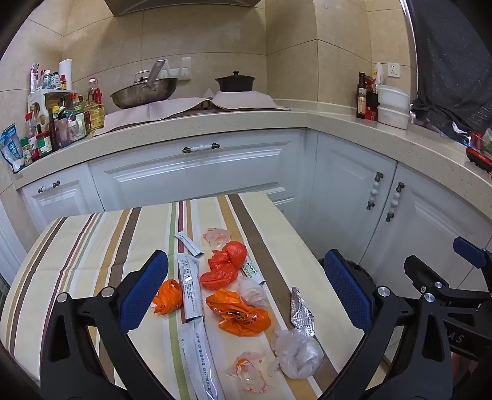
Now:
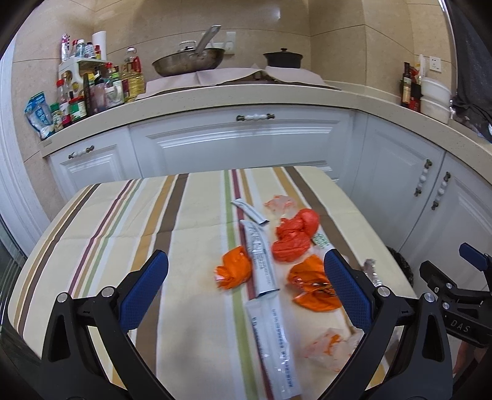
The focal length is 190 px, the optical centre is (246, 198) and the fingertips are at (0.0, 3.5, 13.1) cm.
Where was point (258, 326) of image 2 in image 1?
[184, 346]
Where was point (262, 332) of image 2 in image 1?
[188, 351]
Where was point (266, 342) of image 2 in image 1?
[192, 360]
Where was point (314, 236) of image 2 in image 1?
[244, 265]
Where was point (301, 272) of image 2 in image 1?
[214, 303]
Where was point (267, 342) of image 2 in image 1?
[193, 360]
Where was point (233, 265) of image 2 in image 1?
[164, 295]
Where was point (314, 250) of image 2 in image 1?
[239, 279]
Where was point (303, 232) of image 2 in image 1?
[230, 263]
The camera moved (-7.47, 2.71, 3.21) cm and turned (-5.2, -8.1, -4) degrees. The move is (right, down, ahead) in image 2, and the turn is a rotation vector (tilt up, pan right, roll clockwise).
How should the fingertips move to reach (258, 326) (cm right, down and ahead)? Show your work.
Same point in image 1: (184, 346)
Lens distortion: too large to triangulate
Estimated depth ~ 16.6 cm
Right of the camera ~ 1.2 cm
Down from the camera ~ 13.4 cm
From the fingertips = (right, down, depth) - fingertips = (1.2, 13.4, 16.6) - (0.0, 3.5, 13.1) = (1.2, 9.9, 3.5) cm
If I closed now, would that point be between the fingertips? no
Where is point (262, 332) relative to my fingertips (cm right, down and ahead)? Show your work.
Same point in image 1: (188, 351)
Lens distortion: too large to triangulate
Estimated depth ~ 16.0 cm
Right of the camera ~ 1.6 cm
Down from the camera ~ 13.7 cm
From the fingertips = (right, down, depth) - fingertips = (1.6, 13.7, 16.0) - (0.0, 3.5, 13.1) = (1.6, 10.2, 2.9) cm
If I closed now, would that point be between the fingertips? no
